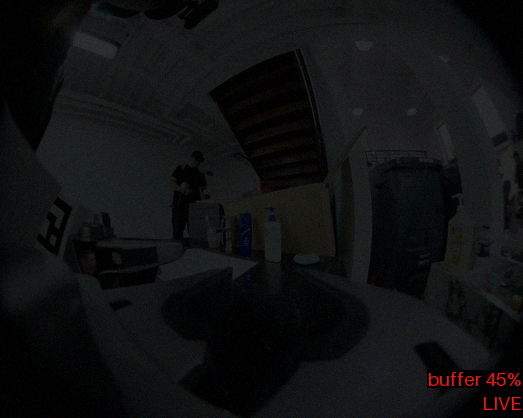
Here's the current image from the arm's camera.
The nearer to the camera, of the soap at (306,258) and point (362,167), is the soap at (306,258).
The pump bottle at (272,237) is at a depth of 43.7 cm.
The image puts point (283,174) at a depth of 256.2 cm.
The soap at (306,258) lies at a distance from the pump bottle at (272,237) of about 14.2 cm.
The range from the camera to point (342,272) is 30.1 cm.
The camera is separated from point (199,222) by 115.8 cm.
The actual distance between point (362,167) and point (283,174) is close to 208.7 cm.
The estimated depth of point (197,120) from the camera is 196.6 cm.
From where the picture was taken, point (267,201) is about 52.7 cm away.
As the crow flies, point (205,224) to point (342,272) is 113.8 cm.
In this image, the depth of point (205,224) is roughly 111.8 cm.
